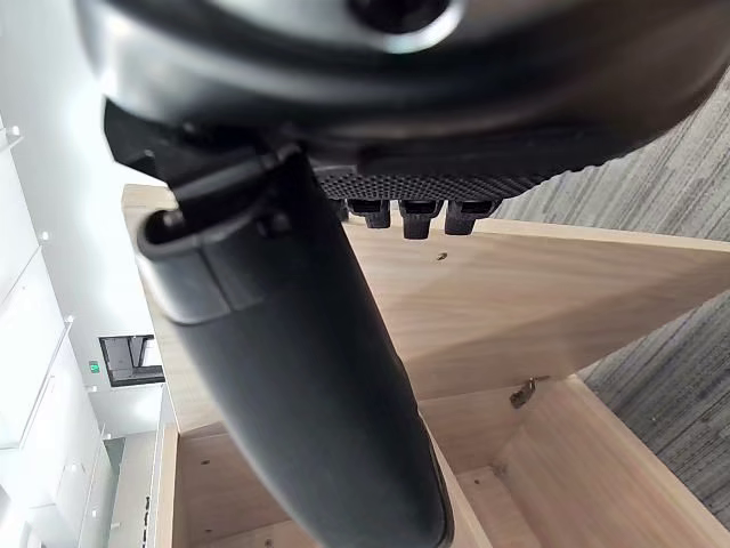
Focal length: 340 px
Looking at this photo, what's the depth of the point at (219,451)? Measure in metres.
0.485 m
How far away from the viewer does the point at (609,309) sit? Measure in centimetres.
40.7 cm
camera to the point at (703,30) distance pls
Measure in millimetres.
44 mm
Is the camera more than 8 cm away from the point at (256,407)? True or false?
False
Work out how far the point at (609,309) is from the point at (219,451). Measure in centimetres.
54.3 cm
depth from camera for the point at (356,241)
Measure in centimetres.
20.1 cm
